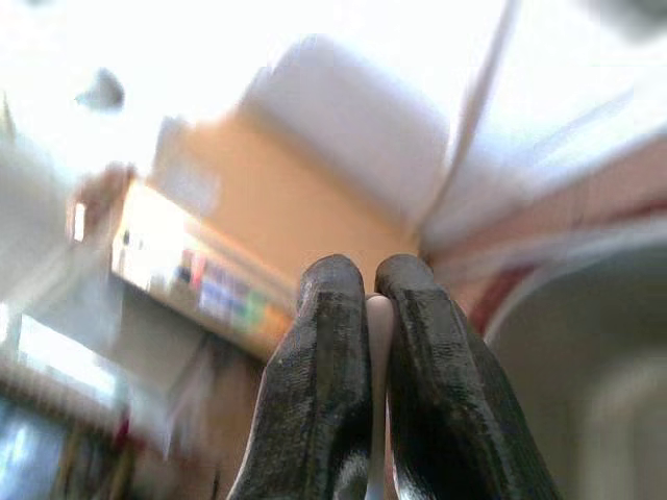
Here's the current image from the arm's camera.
At what distance from the camera does the spot at pixel (245, 149) appear? Report lengths in millimetres. Just the number.
Answer: 395
At what distance from the camera does the spot at pixel (236, 167) appear? Report lengths in millimetres. Just the number.
Answer: 378
At what distance from the camera does the spot at pixel (129, 241) appear? Report lengths in millimetres. Just the number.
Answer: 393
At what distance from the camera does the spot at pixel (319, 367) appear? Report lengths in millimetres. Just the number.
Answer: 60
